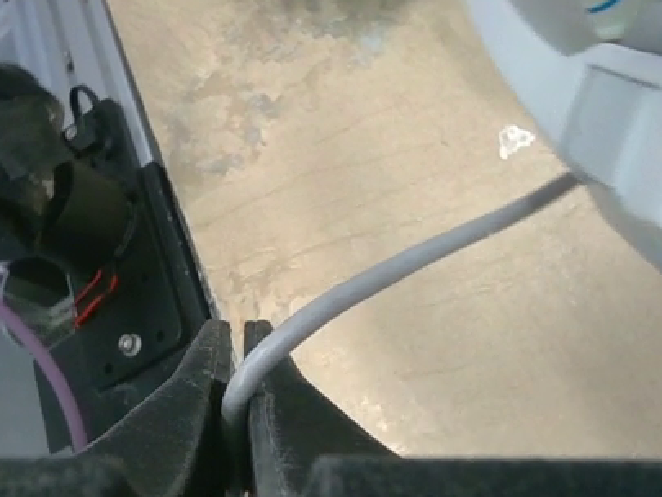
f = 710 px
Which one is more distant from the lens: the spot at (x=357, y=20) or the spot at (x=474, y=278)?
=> spot at (x=357, y=20)
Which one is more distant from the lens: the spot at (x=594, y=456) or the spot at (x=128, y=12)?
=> spot at (x=128, y=12)
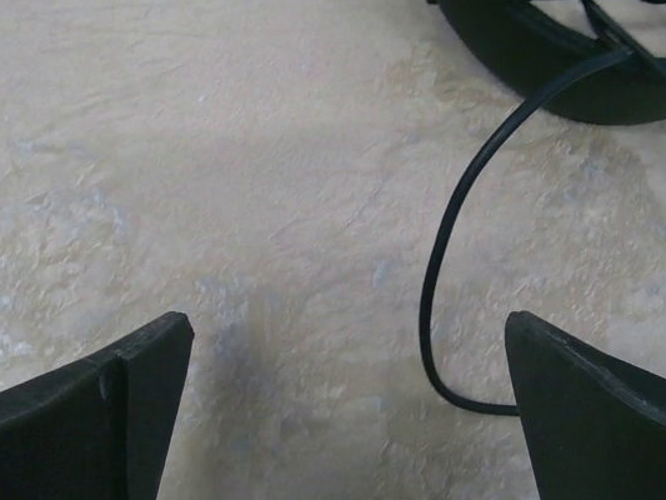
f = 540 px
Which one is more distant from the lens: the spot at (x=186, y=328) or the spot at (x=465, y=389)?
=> spot at (x=465, y=389)
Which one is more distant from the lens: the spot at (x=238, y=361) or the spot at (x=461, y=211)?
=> spot at (x=461, y=211)
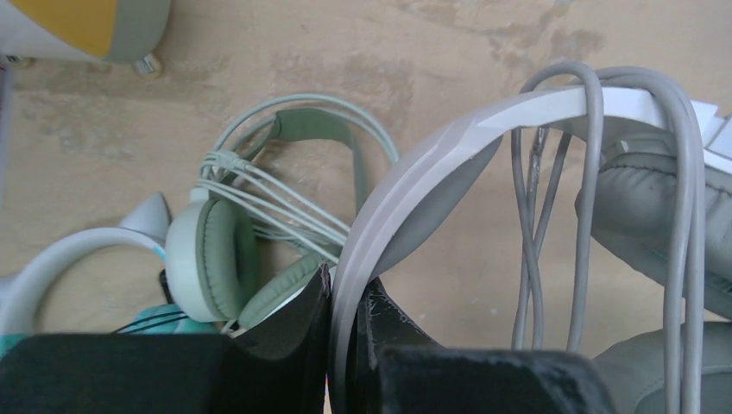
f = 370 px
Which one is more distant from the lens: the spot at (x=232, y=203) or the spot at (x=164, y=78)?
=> spot at (x=164, y=78)
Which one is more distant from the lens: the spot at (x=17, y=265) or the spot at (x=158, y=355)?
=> spot at (x=17, y=265)
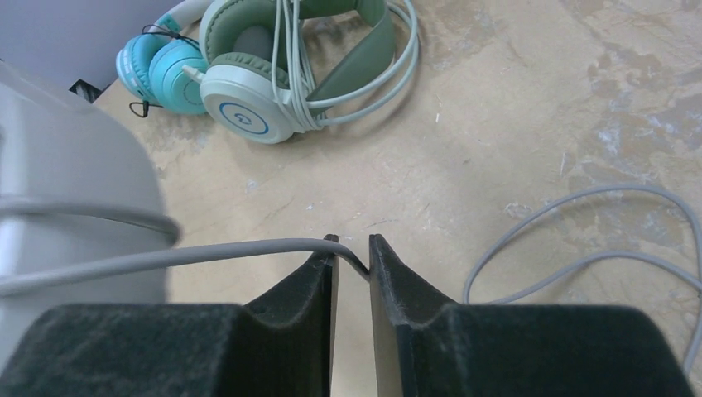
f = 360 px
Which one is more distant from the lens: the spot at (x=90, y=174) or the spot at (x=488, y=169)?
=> spot at (x=488, y=169)
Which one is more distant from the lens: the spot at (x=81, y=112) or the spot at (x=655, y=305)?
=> spot at (x=655, y=305)
